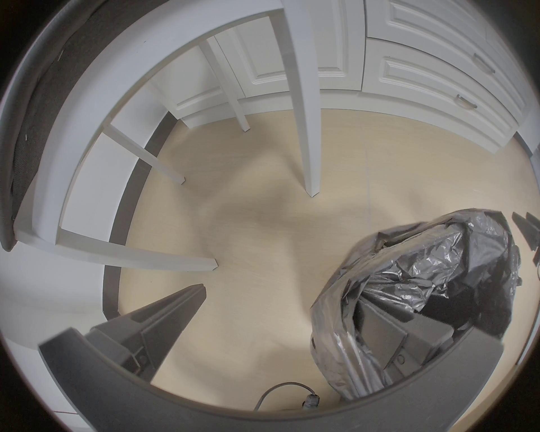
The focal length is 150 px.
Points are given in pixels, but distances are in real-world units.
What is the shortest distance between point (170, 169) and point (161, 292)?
0.447 metres

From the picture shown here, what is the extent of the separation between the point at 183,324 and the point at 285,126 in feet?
1.847

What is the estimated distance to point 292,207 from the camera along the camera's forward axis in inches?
14.62

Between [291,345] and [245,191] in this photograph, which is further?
[245,191]

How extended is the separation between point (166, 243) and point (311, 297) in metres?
0.512

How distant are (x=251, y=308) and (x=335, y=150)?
48.9 cm

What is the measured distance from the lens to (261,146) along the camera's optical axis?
1.524 ft

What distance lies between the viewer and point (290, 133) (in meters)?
0.449

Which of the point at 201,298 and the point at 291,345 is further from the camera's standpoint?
the point at 291,345

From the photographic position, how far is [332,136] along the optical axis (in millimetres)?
401

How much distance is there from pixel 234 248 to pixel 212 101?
0.575 meters

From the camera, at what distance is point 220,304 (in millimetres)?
345

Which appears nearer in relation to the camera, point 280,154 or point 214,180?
point 280,154

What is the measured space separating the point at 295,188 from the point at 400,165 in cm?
32.2

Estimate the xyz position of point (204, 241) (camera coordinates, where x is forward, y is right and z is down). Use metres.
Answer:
(0.416, -0.197, 0.074)

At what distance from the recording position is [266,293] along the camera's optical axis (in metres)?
0.324

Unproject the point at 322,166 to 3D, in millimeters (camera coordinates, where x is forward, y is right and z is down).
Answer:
(382, 147, -141)

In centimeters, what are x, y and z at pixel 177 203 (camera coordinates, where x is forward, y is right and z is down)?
(50.3, -35.8, -5.0)

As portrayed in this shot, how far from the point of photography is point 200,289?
3.37 inches

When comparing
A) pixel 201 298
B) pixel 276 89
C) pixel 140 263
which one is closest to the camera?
pixel 201 298

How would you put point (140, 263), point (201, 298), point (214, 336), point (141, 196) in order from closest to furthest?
point (201, 298), point (140, 263), point (214, 336), point (141, 196)

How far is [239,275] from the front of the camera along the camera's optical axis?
356 millimetres

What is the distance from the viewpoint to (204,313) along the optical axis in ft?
1.141
